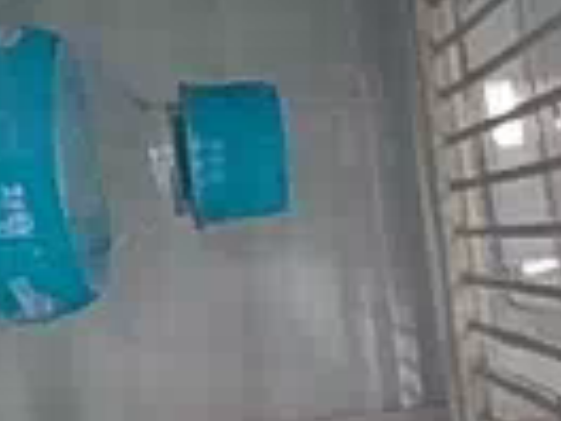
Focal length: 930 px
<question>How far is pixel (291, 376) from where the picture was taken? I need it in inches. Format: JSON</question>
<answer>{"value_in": 14.0}</answer>
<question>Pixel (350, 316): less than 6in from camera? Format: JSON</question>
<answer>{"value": false}</answer>
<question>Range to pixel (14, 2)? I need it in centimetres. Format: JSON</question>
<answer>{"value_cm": 34.3}</answer>
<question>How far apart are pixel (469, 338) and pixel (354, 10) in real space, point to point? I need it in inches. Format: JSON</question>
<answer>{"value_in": 5.1}</answer>
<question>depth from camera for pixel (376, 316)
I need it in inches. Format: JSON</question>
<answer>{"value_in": 14.1}</answer>
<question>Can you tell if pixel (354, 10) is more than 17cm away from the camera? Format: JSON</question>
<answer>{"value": true}</answer>
